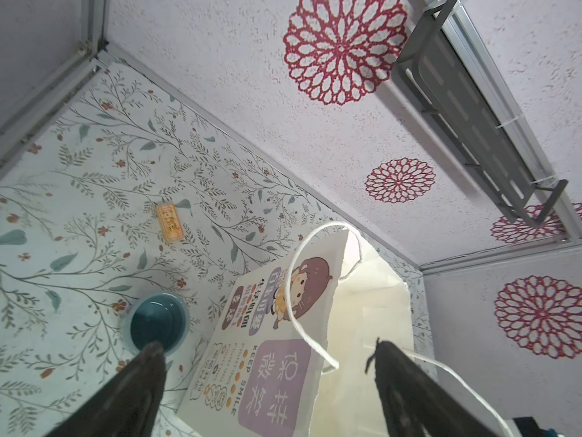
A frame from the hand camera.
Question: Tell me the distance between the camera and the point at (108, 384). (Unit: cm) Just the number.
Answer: 7.3

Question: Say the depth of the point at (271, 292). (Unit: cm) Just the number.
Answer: 31.8

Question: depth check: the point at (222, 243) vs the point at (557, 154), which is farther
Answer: point at (557, 154)

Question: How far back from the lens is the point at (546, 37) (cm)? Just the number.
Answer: 39.9

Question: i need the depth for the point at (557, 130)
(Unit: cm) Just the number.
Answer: 51.0

